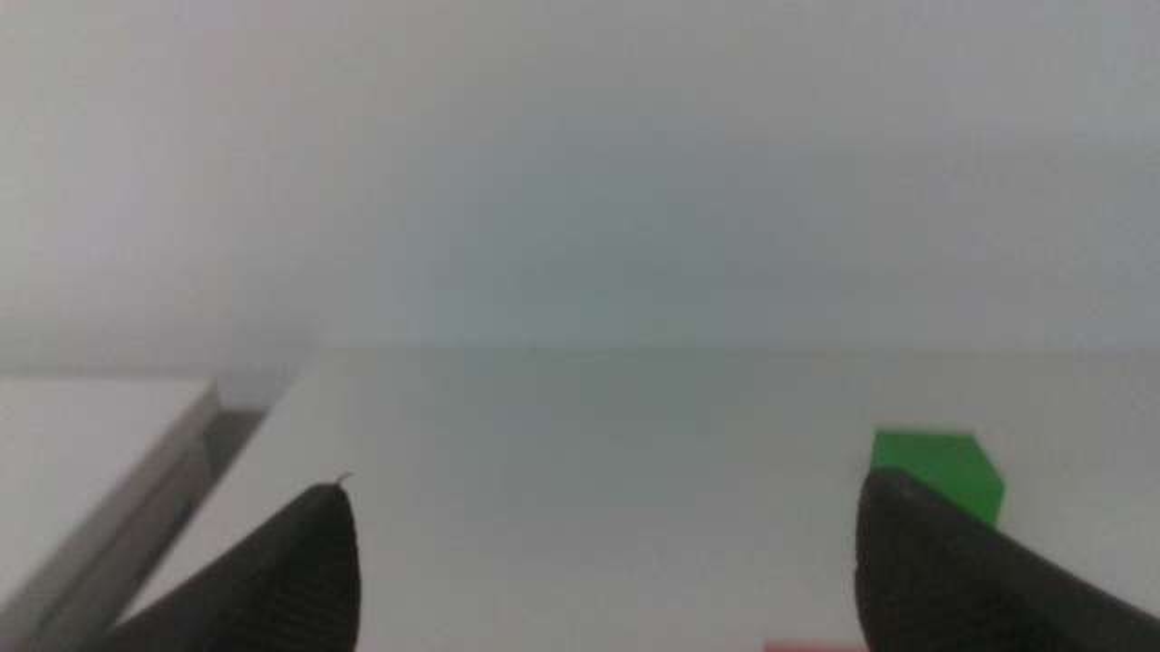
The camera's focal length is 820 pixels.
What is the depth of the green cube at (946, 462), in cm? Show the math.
Actual span ≈ 7.7 cm
Edge pixels: (880, 430), (1003, 490)
Apparent span = √((1003 − 880)² + (490 − 430)²) = 137 px
Distance from the camera = focal length × actual span / apparent span = 820 × 7.7 / 137 = 46.1 cm
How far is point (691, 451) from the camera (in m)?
0.508
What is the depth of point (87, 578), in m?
0.454
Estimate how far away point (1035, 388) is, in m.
0.581
